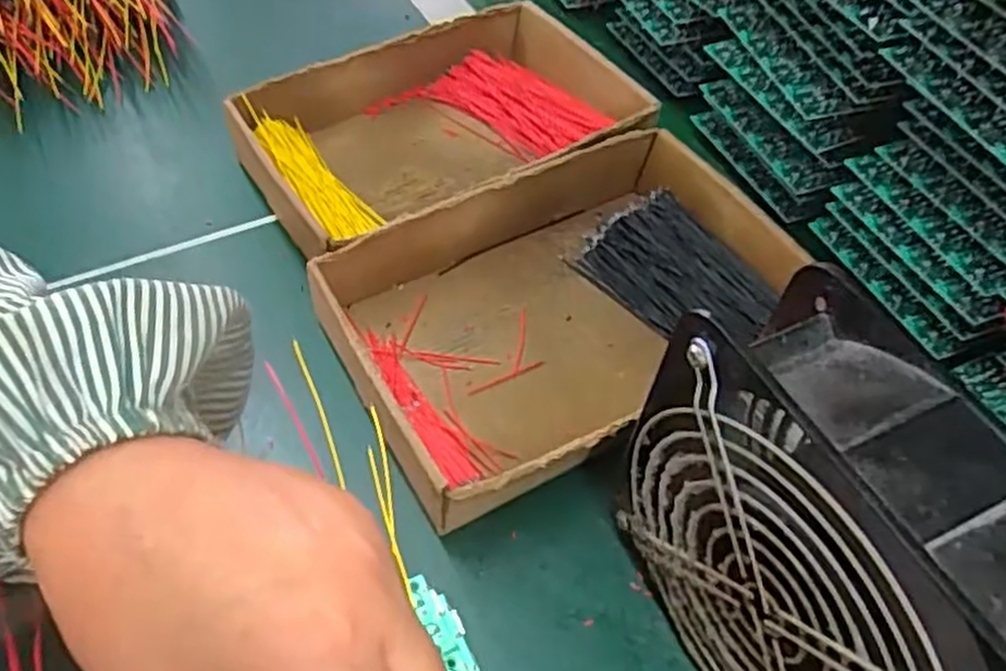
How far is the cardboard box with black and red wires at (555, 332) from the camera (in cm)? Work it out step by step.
Endpoints: (394, 459), (796, 244)
True size ≈ 23.4 cm
Size in the image = √((796 - 394)² + (459 - 244)²) = 456 px
Focal length ≈ 790 px
Depth = focal length × true size / size in the image = 790 × 23.4 / 456 = 40.5 cm
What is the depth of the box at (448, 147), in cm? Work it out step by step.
Endpoints: (254, 185), (596, 51)
True size ≈ 22.9 cm
Size in the image = √((596 - 254)² + (185 - 51)²) = 367 px
Depth = focal length × true size / size in the image = 790 × 22.9 / 367 = 49.3 cm
